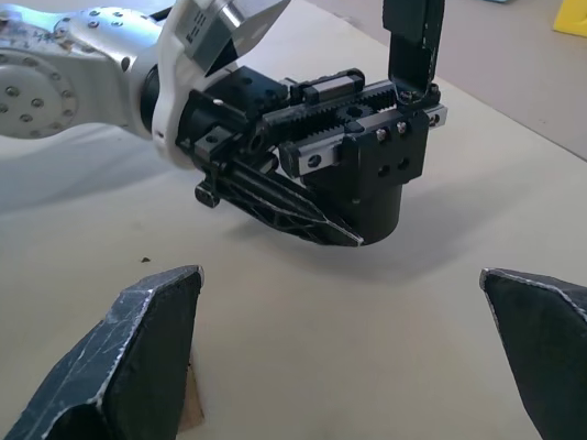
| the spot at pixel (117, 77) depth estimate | 9.3 in |
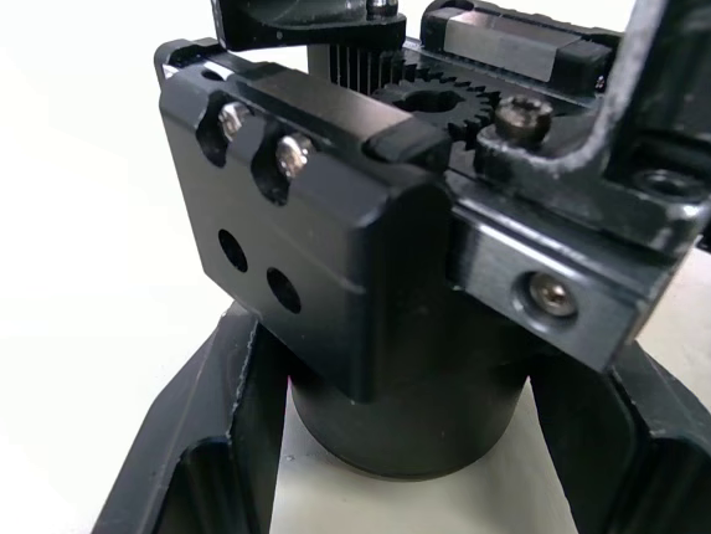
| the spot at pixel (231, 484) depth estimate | 2.4 in |
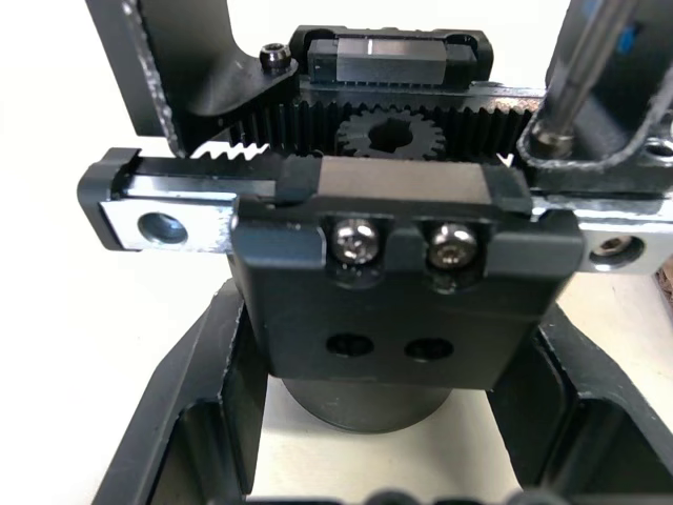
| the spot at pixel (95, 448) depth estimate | 3.3 in |
